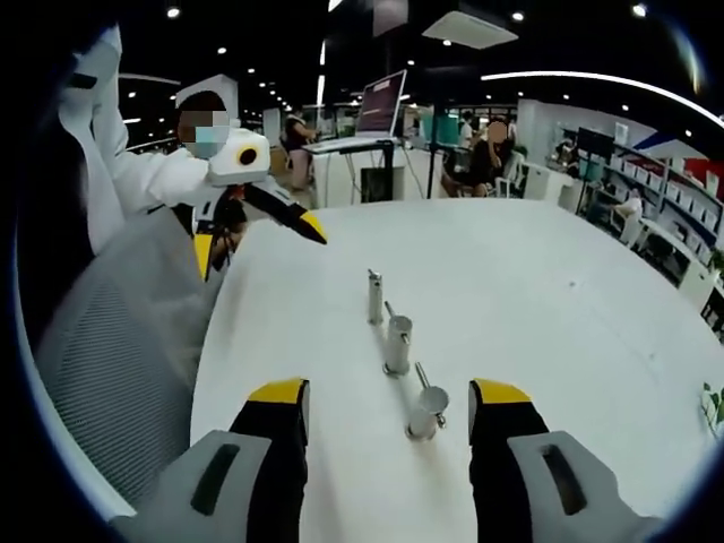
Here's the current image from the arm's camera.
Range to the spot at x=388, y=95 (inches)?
24.7 in
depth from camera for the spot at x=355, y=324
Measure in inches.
10.9 in
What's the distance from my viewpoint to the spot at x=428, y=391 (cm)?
14.0 cm
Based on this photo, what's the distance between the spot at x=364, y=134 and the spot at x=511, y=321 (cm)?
84.1 cm
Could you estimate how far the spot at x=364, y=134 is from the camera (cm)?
80.8 cm
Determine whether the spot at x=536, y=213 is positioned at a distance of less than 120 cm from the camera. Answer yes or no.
yes
